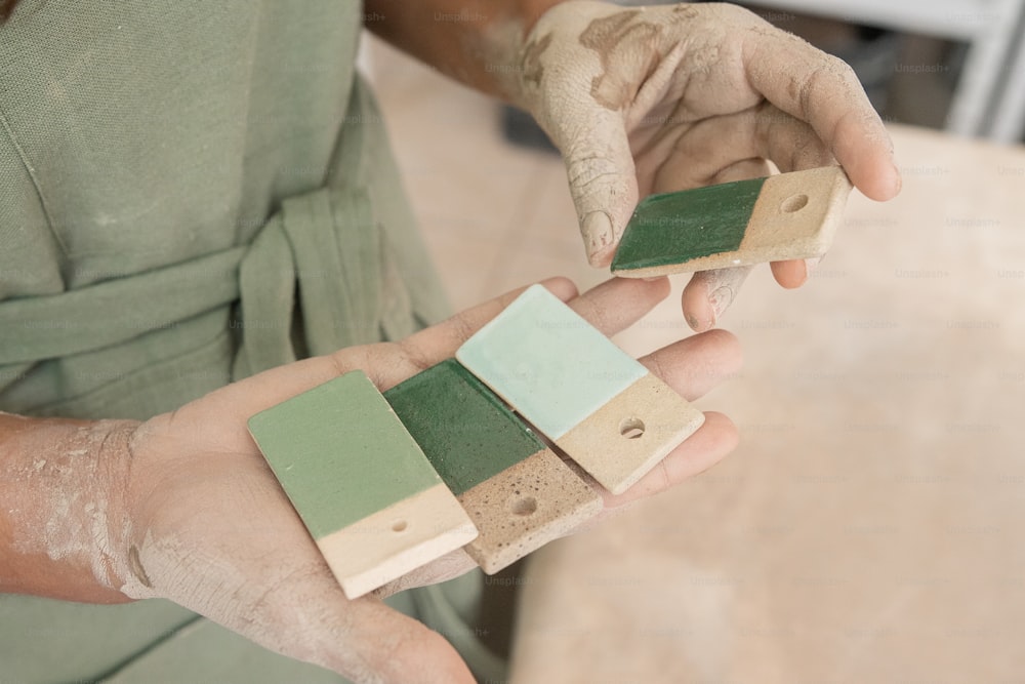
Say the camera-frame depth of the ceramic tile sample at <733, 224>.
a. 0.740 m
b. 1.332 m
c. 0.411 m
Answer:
c
